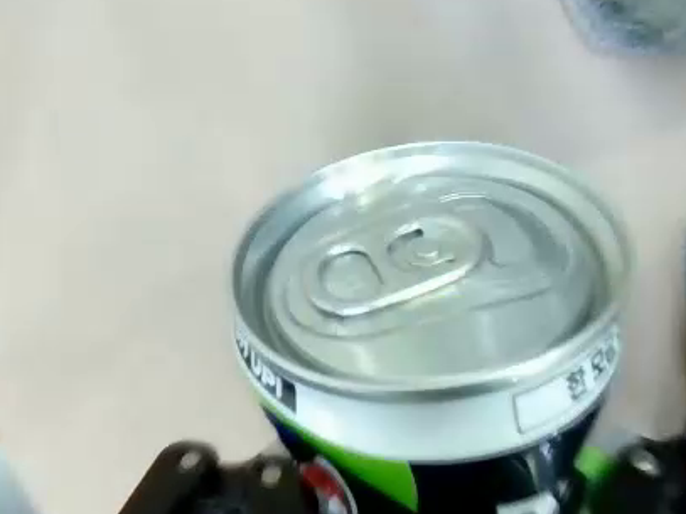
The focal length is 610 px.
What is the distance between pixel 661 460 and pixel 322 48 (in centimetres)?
16.6

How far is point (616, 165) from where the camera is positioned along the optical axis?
200mm

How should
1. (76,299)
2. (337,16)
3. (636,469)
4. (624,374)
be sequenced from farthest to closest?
(76,299) > (624,374) > (337,16) > (636,469)

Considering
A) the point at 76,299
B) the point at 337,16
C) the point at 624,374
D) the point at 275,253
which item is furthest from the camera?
the point at 76,299

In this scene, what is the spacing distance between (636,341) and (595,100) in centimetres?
9.4

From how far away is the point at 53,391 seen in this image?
0.891 feet

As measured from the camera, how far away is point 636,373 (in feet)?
0.730

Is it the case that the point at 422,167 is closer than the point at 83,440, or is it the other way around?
the point at 422,167

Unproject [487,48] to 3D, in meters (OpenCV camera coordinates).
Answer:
(0.049, -0.070, 0.194)

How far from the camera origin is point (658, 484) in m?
0.090

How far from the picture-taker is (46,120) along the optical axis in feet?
0.749

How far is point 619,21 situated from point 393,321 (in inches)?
5.21

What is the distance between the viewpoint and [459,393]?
93 millimetres

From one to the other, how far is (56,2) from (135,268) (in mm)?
115

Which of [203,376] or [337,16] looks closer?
[337,16]

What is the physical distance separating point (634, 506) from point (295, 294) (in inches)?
2.81

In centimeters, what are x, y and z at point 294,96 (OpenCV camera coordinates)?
(-1.7, -5.6, 21.0)

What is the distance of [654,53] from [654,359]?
11.7 cm

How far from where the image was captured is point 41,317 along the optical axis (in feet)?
0.851

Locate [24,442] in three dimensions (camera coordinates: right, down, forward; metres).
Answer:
(-0.169, 0.101, 0.287)

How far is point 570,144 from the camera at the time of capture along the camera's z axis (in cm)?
20.0

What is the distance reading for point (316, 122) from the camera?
21.2 centimetres
